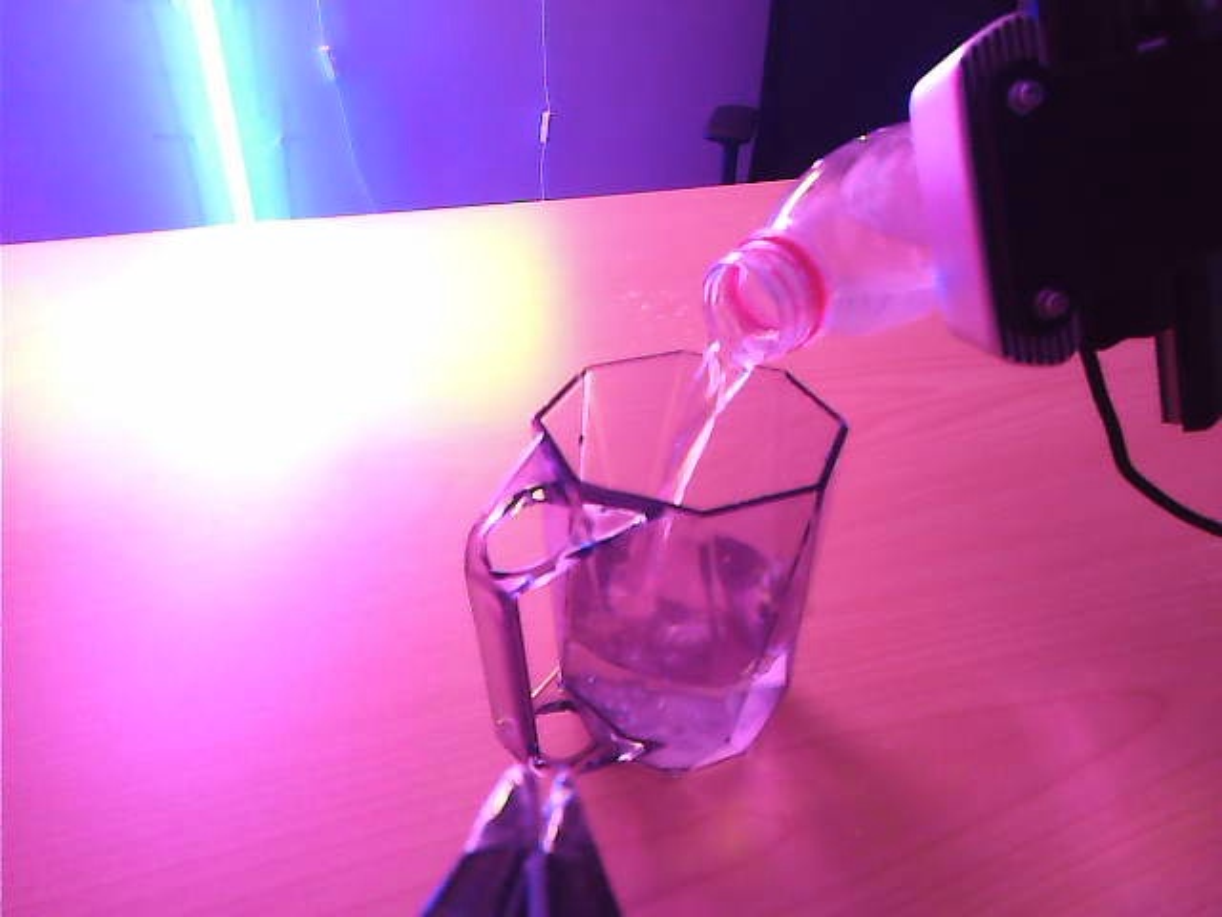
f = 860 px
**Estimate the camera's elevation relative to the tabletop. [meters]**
0.216 m

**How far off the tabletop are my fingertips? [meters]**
0.132 m

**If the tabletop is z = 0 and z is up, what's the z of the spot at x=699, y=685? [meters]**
0.041 m

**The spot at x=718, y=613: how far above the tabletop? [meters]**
0.067 m

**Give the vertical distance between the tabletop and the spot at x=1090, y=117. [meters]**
0.179 m

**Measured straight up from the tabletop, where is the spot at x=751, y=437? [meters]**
0.086 m

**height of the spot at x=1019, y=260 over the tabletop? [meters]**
0.148 m

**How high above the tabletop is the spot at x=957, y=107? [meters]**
0.179 m

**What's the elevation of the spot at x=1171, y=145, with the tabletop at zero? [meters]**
0.174 m

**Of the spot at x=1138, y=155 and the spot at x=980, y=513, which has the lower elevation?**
the spot at x=980, y=513

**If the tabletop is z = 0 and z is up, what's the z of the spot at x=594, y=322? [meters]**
0.000 m

